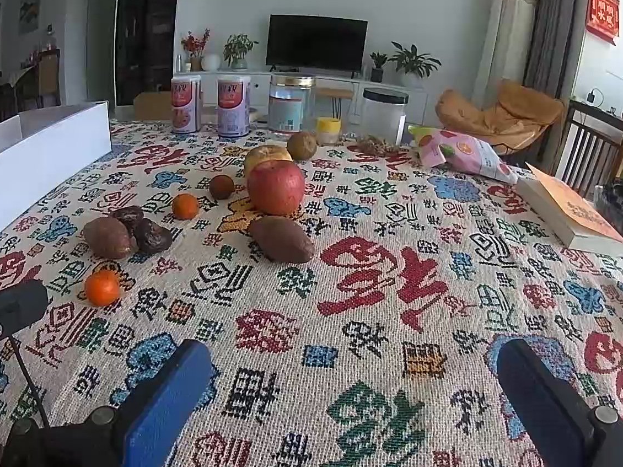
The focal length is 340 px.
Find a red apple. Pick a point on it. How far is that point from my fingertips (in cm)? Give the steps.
Where the fingertips would meet: at (354, 337), depth ≈ 12.9 cm
Red apple: at (274, 184), depth ≈ 35.7 cm
Ahead = object depth - fingertip depth = 35.7 - 12.9 = 22.8 cm
Right of the fingertips ≈ -8.4 cm
Down from the fingertips ≈ -10.0 cm
Total distance = sqrt(ahead^2 + right^2 + down^2) = sqrt(22.8^2 + (-8.4)^2 + (-10.0)^2) = 26.3 cm
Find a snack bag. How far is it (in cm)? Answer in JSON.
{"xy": [464, 151], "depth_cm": 57.8}
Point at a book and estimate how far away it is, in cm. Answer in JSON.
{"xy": [572, 216], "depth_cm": 41.9}
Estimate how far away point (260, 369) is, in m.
0.213
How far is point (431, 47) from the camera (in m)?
2.601
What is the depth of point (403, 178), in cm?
53.6
